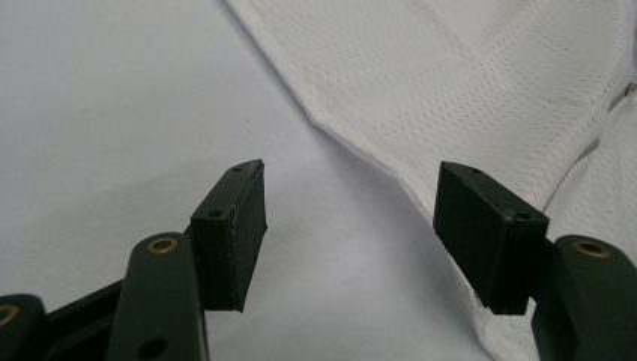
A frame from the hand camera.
Estimate the true distance between point x=383, y=253 and point x=552, y=260. (Unit: inches) No need to be exact. Tell me briefly.
Answer: Best guess: 3 in.
I'd like to know which is nearer the camera: point x=552, y=260 or point x=481, y=134. Tell me briefly.
Answer: Point x=552, y=260 is nearer.
Camera distance of point x=95, y=38? (Unit: inches) No need to be exact. Tell me briefly.
Answer: Roughly 6 in.
